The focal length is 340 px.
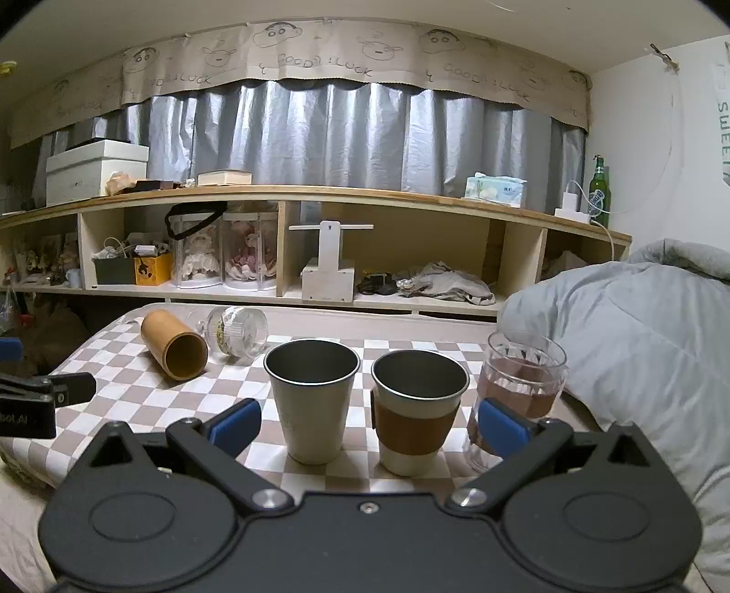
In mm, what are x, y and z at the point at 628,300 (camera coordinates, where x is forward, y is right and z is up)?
(505, 481, 29)

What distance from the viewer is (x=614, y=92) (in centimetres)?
78.1

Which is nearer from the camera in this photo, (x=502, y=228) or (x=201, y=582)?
(x=201, y=582)

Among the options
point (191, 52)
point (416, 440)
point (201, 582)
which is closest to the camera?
point (201, 582)

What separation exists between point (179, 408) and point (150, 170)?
103.0 cm

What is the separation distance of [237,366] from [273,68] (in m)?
0.995

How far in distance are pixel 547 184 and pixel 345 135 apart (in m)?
0.734

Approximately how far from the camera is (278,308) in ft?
2.664

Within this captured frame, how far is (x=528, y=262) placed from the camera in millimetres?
902

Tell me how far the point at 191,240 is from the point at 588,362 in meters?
1.011

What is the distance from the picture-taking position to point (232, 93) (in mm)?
914

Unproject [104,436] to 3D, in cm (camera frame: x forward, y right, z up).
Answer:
(6.6, -7.2, -3.3)

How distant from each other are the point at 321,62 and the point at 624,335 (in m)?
1.128

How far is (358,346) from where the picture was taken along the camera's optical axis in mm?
539

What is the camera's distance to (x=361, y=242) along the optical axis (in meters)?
1.048

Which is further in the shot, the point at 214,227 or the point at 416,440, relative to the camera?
the point at 214,227

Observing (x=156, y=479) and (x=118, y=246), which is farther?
(x=118, y=246)

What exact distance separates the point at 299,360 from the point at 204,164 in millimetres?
1067

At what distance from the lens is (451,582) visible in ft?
0.118

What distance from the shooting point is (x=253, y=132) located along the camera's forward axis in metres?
0.963

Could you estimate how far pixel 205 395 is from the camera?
38.0 cm

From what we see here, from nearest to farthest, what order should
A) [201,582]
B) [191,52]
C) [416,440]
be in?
1. [201,582]
2. [416,440]
3. [191,52]

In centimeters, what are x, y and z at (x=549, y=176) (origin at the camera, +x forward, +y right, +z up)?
(105.6, 65.2, 51.7)
